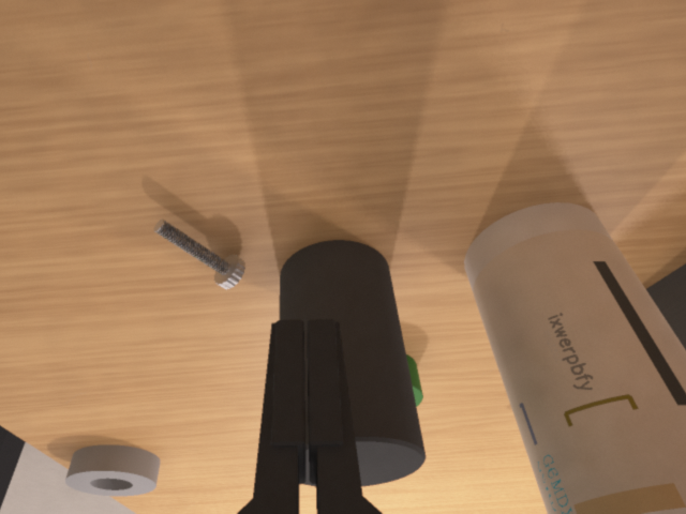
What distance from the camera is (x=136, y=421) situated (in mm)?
310

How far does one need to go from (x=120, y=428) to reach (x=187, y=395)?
7.6cm

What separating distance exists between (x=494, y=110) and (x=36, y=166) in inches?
6.07

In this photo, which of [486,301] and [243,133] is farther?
[486,301]

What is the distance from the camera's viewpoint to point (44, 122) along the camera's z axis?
0.454ft

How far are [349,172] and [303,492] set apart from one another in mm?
405

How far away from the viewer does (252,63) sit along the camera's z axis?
5.17 inches

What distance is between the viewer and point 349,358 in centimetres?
15.3

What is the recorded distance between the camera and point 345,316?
0.536 ft

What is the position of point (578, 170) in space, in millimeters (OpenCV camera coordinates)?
(85, -31, 173)

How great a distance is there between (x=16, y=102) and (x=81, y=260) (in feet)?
0.24

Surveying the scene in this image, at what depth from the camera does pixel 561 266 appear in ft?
0.54

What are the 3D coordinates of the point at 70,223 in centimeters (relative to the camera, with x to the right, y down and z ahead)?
(-10.6, -1.3, 17.0)

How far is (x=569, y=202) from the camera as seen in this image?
0.18 metres

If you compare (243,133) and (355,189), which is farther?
(355,189)

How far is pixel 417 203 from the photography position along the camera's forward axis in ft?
0.59
